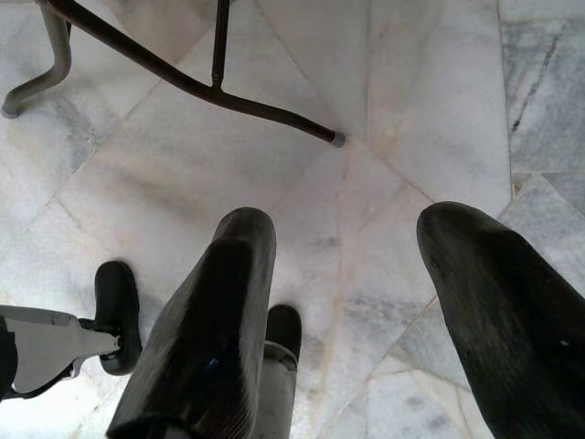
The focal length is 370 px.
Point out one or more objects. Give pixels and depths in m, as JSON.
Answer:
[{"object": "floor", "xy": [302, 92], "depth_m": 0.675}]

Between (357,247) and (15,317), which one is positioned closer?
(15,317)

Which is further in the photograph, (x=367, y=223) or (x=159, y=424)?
(x=367, y=223)

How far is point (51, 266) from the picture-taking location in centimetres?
65.7

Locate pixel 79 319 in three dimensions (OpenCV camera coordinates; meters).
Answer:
(-0.301, 0.146, 0.521)

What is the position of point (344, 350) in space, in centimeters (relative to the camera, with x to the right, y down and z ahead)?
(8.8, 22.8, 62.7)

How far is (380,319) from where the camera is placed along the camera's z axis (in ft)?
2.066

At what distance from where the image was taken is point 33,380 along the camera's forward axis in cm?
38.9

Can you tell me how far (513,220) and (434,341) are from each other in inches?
9.91

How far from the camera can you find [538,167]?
2.142 ft

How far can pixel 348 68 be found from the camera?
0.678m

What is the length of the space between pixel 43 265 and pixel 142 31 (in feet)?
1.534

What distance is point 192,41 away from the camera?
0.691 m

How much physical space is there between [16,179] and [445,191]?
77.7 cm

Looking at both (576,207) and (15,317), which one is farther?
(576,207)

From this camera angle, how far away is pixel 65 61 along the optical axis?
1.726 ft

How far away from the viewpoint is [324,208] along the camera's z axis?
2.140 feet

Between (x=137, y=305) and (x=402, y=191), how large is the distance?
0.505m
